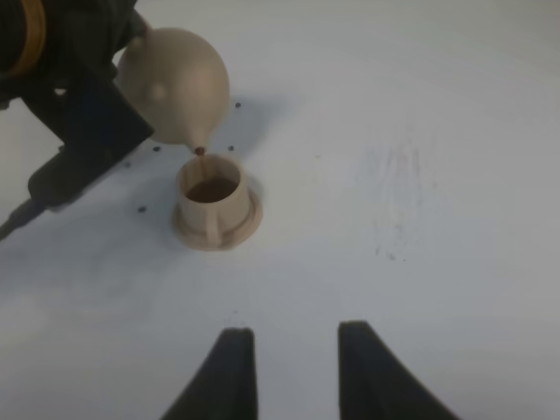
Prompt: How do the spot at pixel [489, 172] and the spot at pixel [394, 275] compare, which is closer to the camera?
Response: Of the spot at pixel [489, 172] and the spot at pixel [394, 275], the camera is closer to the spot at pixel [394, 275].

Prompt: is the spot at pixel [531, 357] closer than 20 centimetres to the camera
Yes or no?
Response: Yes.

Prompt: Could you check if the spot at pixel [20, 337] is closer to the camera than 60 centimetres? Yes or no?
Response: Yes.

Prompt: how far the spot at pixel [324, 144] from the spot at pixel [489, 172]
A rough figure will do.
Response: The estimated distance from the spot at pixel [489, 172] to the spot at pixel [324, 144] is 14 centimetres.

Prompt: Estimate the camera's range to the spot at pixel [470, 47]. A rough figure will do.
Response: Relative to the camera, the spot at pixel [470, 47] sits at a depth of 61 centimetres.

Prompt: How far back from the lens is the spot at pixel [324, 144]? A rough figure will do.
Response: Relative to the camera, the spot at pixel [324, 144] sits at a depth of 52 centimetres.

